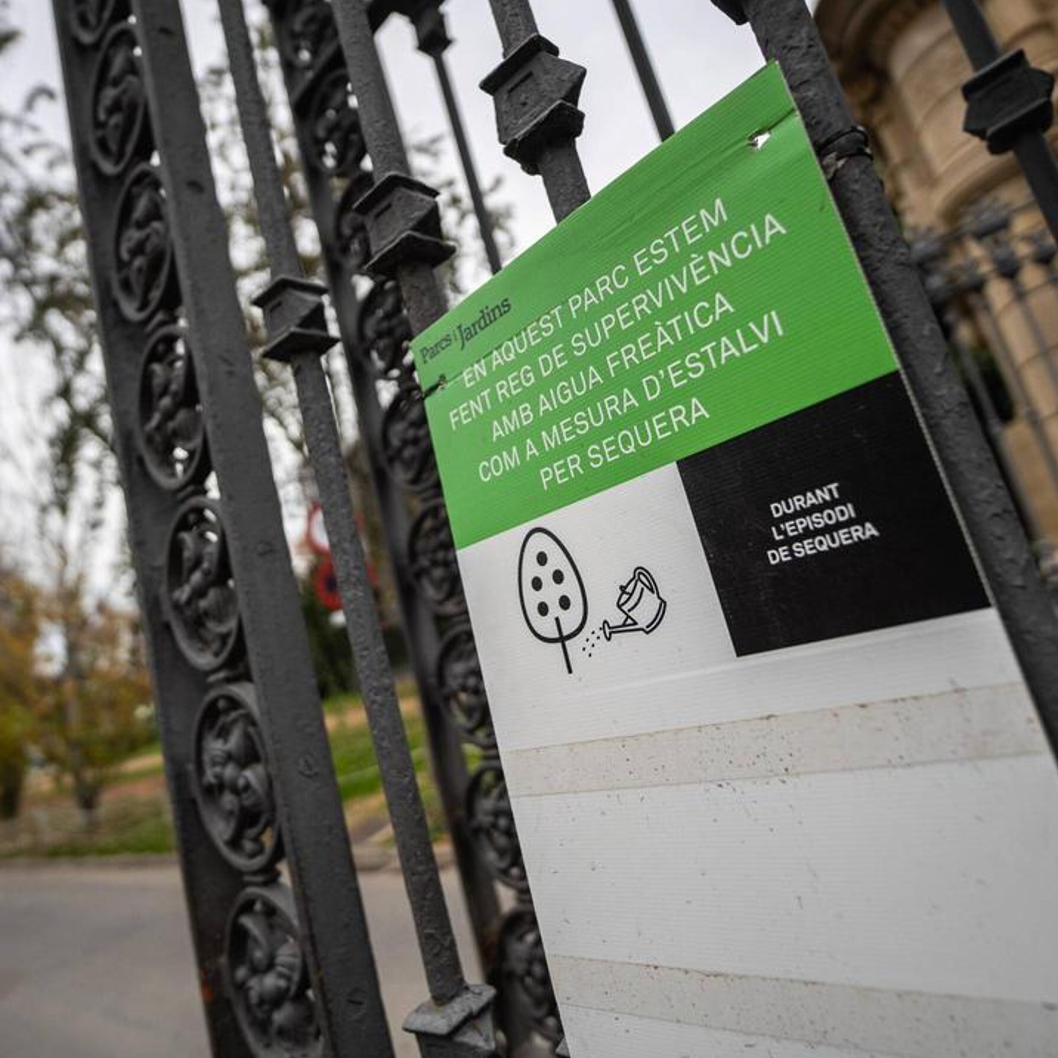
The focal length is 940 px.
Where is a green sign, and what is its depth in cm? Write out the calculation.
Position in the image: (653, 321)
Opposite edges: (441, 473), (826, 192)
Size in pixels = sqrt((826 - 441)^2 + (473 - 192)^2) = 477 px
Actual size ≈ 25.9 cm
Distance from the camera = focal length * actual size / size in pixels = 940 * 25.9 / 477 = 51.0 cm
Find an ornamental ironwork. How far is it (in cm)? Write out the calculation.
Position in the image: (234, 779)
Opposite edges: (220, 686), (250, 874)
Size in pixels = sqrt((250 - 220)^2 + (874 - 686)^2) = 190 px
Actual size ≈ 15.7 cm
Distance from the camera = focal length * actual size / size in pixels = 940 * 15.7 / 190 = 77.7 cm
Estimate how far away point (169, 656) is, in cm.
84.5
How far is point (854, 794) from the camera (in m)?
0.44
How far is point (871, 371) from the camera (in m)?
0.44
